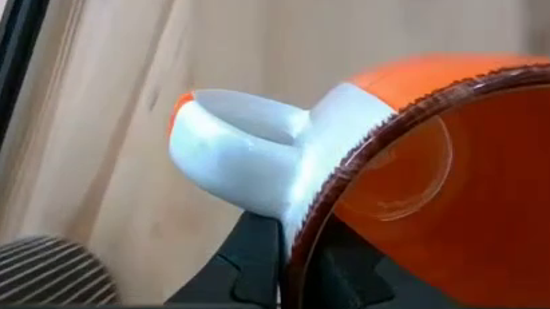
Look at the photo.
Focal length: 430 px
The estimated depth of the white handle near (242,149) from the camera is 3.7in.
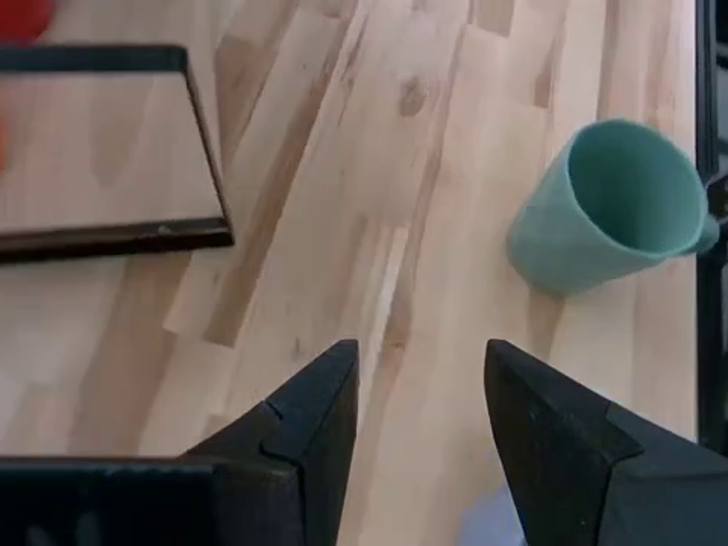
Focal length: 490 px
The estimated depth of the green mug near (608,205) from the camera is 13.1in.
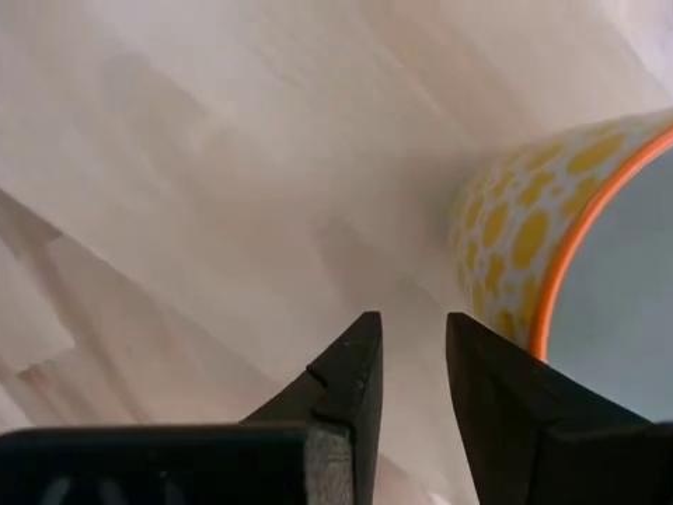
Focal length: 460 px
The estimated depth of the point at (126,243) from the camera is 7.2in.
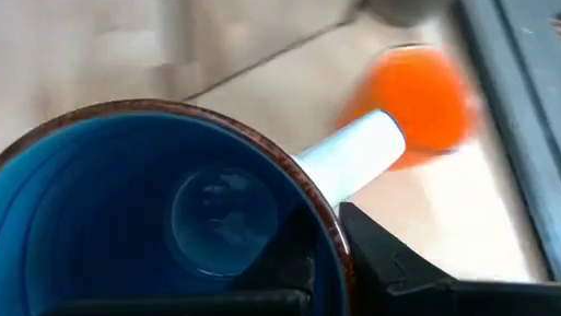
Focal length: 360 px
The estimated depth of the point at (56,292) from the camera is 4.2in.
